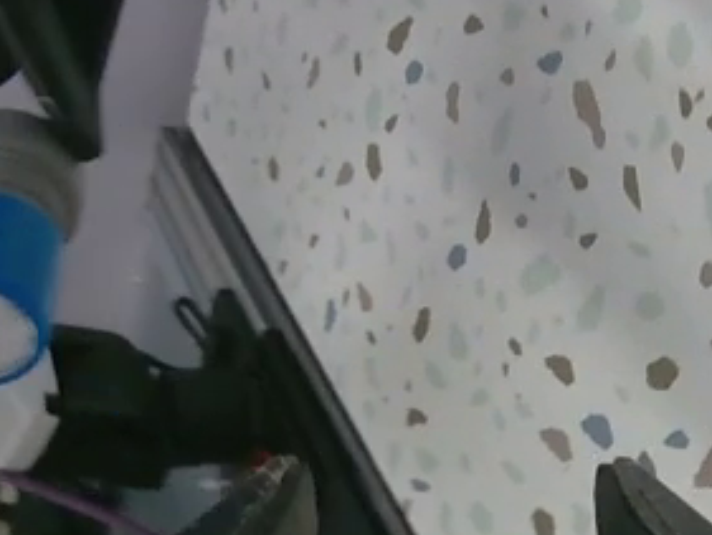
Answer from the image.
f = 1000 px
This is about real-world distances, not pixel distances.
Prompt: Determine the distance from the spot at pixel column 287, row 513 to the spot at pixel column 323, row 21.
Response: Approximately 50.0 cm.

Prompt: Determine the distance from the spot at pixel column 97, row 465 to the spot at pixel column 416, row 140.
Response: Approximately 26.5 cm.

Prompt: Determine the distance from the spot at pixel column 133, row 125 to the spot at pixel column 310, row 209.
Response: Approximately 28.0 cm.

Prompt: I wonder if the spot at pixel column 97, row 465 is further away from the camera than the spot at pixel column 416, row 140. Answer yes or no.
Response: yes

Prompt: What's the depth to the spot at pixel column 287, row 513?
Response: About 12.6 cm from the camera.

Prompt: Which of these two is further from the camera: the spot at pixel column 133, row 125, the spot at pixel column 672, row 483?
Response: Farther: the spot at pixel column 133, row 125

Prompt: What depth does the camera see the spot at pixel column 310, row 209 at?
Response: Close to 61.0 cm.

Prompt: is the spot at pixel column 323, row 21 closer than 30 cm to the camera
Answer yes or no.
Response: no

